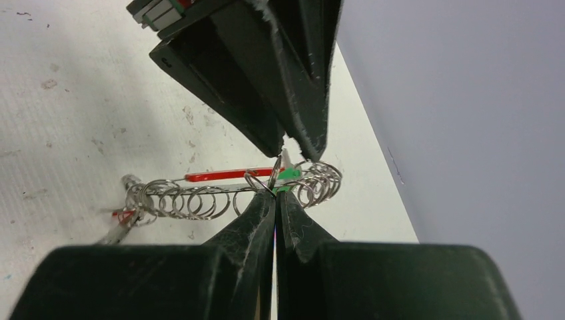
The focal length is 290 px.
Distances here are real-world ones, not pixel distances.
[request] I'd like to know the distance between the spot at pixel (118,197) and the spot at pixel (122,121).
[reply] ~7 cm
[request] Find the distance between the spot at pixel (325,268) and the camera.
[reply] ~4 cm
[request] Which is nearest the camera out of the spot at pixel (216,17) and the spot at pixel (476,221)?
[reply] The spot at pixel (216,17)
